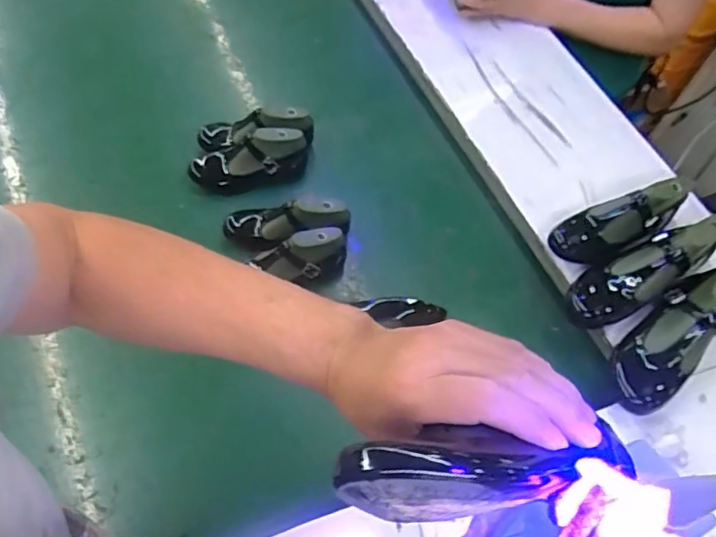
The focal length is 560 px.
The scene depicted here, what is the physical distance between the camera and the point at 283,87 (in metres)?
1.272

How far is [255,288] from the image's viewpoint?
15.13 inches

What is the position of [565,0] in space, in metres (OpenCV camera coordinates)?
(0.362, -0.478, 1.194)

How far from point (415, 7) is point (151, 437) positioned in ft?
3.025

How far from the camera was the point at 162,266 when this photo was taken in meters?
0.382

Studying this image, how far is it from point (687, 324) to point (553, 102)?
0.463 meters

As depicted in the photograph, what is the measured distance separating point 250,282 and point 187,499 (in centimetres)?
42.8

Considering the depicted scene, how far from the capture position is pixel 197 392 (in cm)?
77.2

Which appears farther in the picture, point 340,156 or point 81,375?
point 340,156

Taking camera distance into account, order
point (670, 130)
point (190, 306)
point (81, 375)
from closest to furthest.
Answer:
point (190, 306) < point (81, 375) < point (670, 130)

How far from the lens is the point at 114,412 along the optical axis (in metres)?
0.732

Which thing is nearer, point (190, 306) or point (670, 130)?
point (190, 306)

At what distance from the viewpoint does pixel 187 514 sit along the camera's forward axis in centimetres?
65.0

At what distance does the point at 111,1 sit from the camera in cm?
129.7

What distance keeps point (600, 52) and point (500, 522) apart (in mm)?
989

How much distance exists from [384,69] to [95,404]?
0.817 m

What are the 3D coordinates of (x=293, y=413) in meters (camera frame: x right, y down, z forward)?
(-0.091, 0.202, 0.756)

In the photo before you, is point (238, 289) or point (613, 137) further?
point (613, 137)

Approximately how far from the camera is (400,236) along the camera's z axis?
37.75 inches

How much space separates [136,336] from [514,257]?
0.662m

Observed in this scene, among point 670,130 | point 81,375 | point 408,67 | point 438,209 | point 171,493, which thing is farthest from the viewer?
point 670,130

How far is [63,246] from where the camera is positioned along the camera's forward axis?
360mm

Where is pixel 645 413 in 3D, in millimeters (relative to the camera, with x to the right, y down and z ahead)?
(345, 184, 745)
